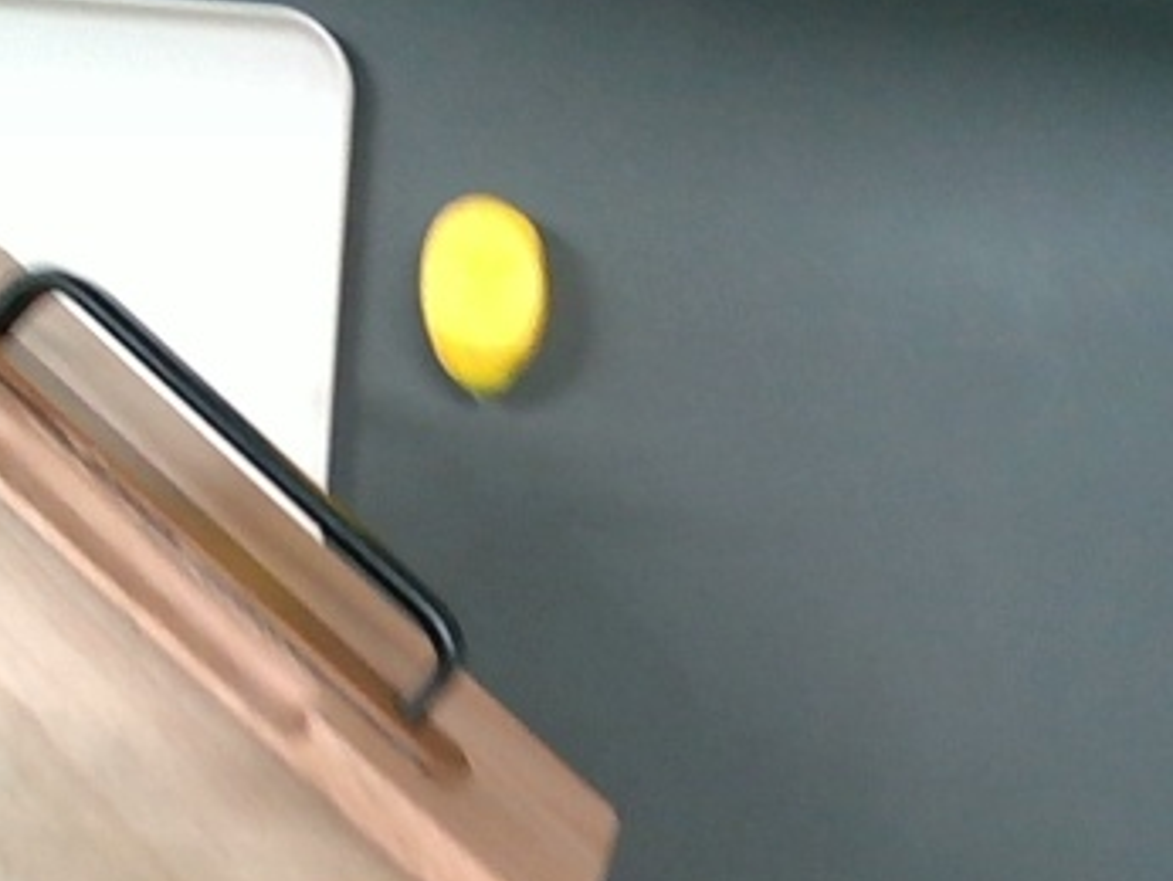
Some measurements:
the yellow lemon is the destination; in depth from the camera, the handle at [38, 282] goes farther
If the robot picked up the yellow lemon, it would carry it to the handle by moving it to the left in the frame.
